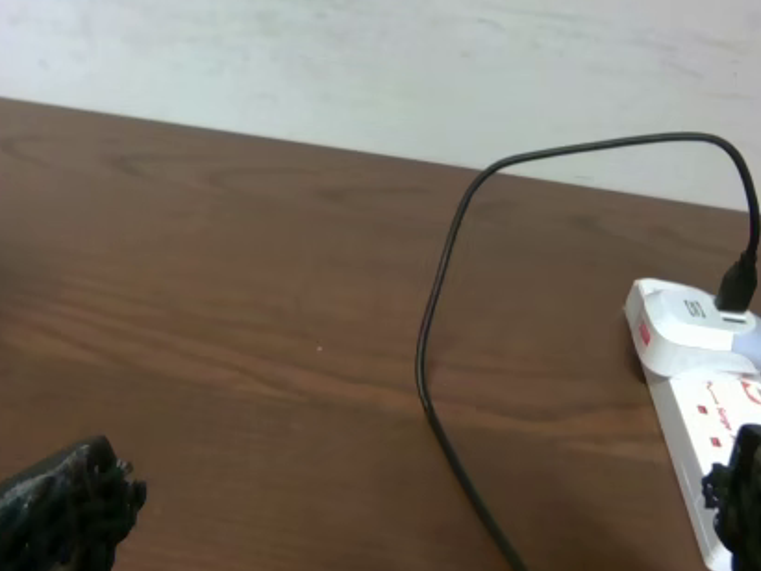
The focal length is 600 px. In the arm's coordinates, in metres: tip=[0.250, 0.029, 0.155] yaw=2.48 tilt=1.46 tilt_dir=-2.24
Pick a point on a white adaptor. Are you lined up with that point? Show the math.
White adaptor: pixel (702, 345)
Where the gripper would land if lowered vertically: below the picture
Gap right in the picture ~ 0.172 m
Gap up in the picture ~ 0.206 m
Picture right, in the arm's axes = (cos(yaw), sin(yaw)) = (cos(2.48), sin(2.48)) = (-0.789, 0.614)
Picture up, in the arm's axes = (-sin(yaw), cos(yaw)) = (-0.614, -0.789)
Move = gap right * picture right + gap up * picture up = 0.172 * (-0.789, 0.614) + 0.206 * (-0.614, -0.789) = (-0.262, -0.057) m
Goal = tip + move = (0.250, 0.029) + (-0.262, -0.057) = (-0.012, -0.028) m
Length of the move = sqrt((-0.262)**2 + (-0.057)**2) = 0.268 m
Lined up (within 0.02 m)? 0.268 >= 0.02, so no
